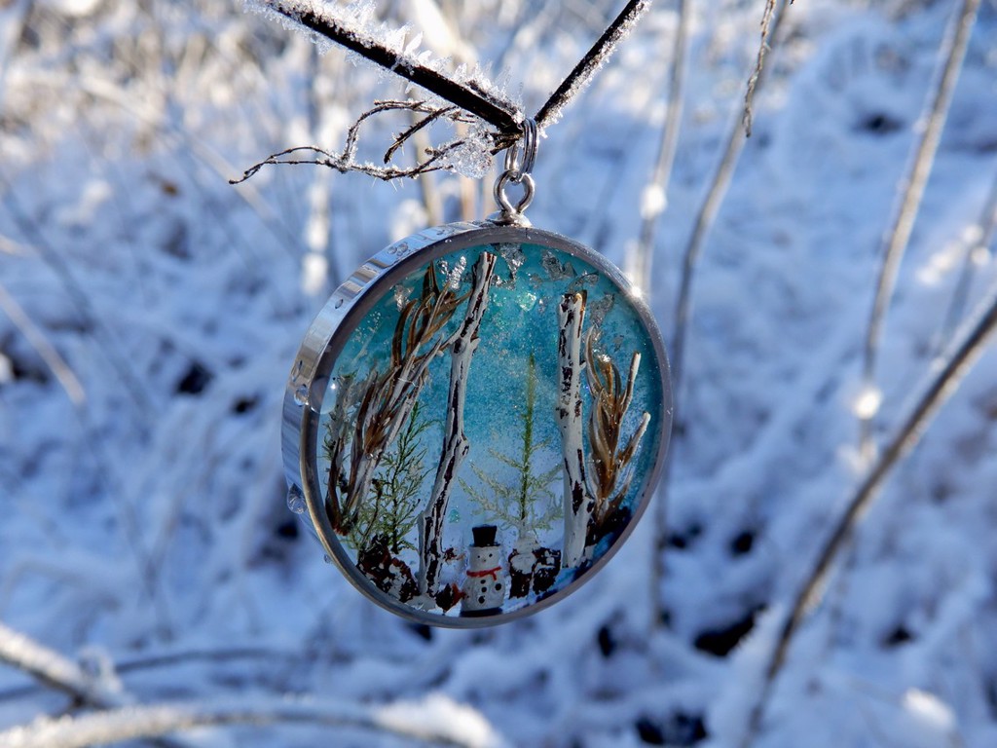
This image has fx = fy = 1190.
Let me know the depth of the metal bail loop @ 517,176. Answer in millimetres.
=> 118 millimeters, roughly.
For this image, determine the depth of the silver bezel @ 341,329. Answer in millimetres.
=> Maybe 110 millimeters.
How far is the silver bezel @ 341,329 from the metal bail loop @ 517,176? Answer in millimetres.
=> Roughly 24 millimeters.
Determine whether the pendant @ 478,419 is positioned at a distance of less than 68 millimeters from the camera.
=> No
Where along the depth axis is the miniature snowman figurine @ 484,575, counting from the camera? Answer in millimetres.
=> 122 millimeters, roughly.
From the camera, how far is the spot at 368,509? Answer in millimetres.
=> Roughly 115 millimeters.
